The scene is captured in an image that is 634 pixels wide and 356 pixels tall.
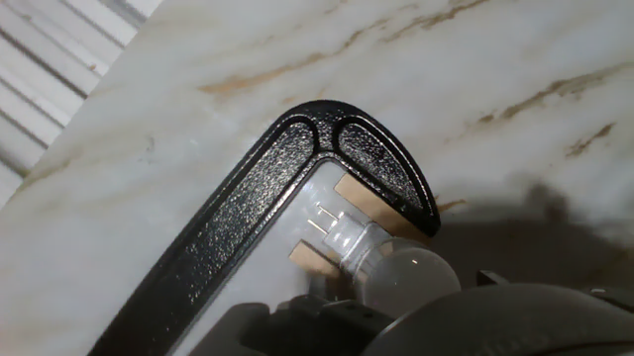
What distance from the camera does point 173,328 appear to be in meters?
0.31

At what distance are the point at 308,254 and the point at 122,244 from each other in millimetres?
138

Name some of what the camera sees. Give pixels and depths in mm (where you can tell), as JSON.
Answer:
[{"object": "bulb", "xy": [401, 275]}, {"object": "block", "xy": [362, 202], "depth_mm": 305}]

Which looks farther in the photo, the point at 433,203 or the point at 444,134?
the point at 444,134

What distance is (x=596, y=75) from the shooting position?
13.31 inches

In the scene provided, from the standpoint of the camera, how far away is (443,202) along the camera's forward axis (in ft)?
1.09

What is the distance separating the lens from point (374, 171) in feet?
1.04

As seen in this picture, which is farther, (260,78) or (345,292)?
(260,78)

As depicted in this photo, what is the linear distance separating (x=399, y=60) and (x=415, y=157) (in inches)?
2.92

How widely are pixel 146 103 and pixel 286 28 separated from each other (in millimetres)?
119

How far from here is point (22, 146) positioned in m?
0.33

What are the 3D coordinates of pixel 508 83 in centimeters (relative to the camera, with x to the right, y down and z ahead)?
(13.9, -7.2, 33.7)

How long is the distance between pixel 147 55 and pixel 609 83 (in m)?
0.35

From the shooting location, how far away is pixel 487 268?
33.0 centimetres

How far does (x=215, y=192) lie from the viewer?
32.0 centimetres

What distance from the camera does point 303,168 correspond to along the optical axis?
320 mm

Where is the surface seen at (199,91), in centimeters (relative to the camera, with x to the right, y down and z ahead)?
(-9.2, -6.6, 33.4)
